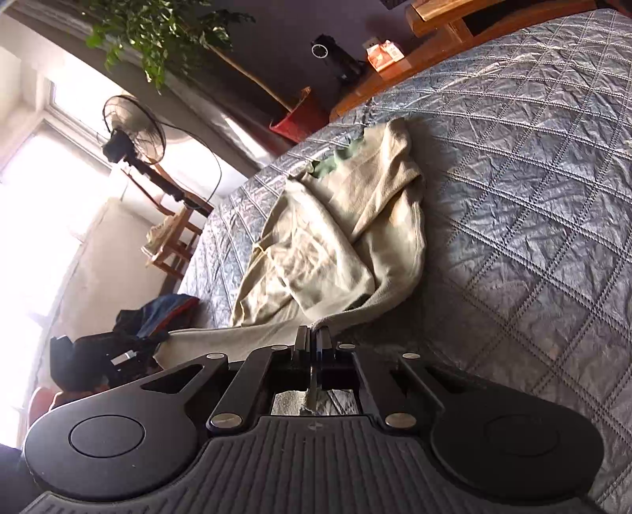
What is the direct line distance between point column 262, row 48 and the fan @ column 132, row 133? Tell me briefly.
Somewhere around 0.719 meters.
Depth to the cover @ column 533, row 206, please. Tell me briefly.
Roughly 0.199 meters.
depth from camera for the fan @ column 132, row 133
Tell me briefly.
About 1.025 meters.
